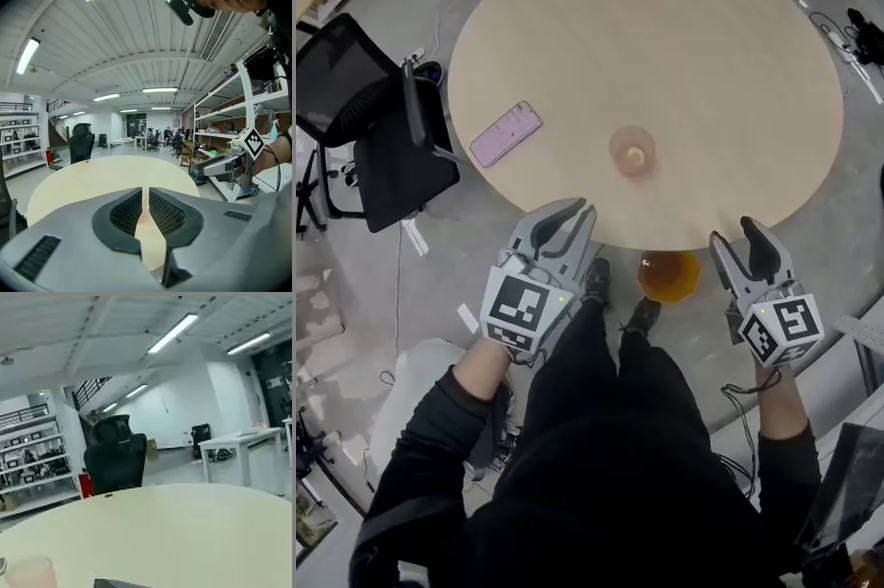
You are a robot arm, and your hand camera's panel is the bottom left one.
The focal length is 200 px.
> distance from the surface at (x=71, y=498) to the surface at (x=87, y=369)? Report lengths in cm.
about 297.9 cm
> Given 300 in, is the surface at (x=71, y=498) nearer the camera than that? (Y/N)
Y
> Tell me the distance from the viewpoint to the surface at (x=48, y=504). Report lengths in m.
about 3.477 m
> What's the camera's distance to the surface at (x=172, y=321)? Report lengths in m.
about 3.895 m
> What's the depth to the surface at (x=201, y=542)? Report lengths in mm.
about 454 mm
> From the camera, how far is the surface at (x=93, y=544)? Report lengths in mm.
about 493 mm
